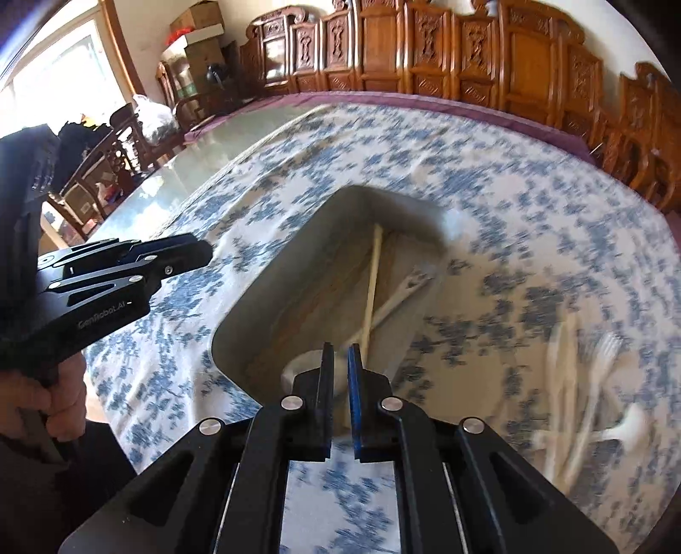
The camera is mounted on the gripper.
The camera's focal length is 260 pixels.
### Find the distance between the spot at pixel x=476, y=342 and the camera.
~193 millimeters

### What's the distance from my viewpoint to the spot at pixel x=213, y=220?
~353 millimeters

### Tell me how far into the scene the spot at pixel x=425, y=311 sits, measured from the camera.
~218 millimeters

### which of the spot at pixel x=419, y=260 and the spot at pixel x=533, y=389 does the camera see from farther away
the spot at pixel x=419, y=260

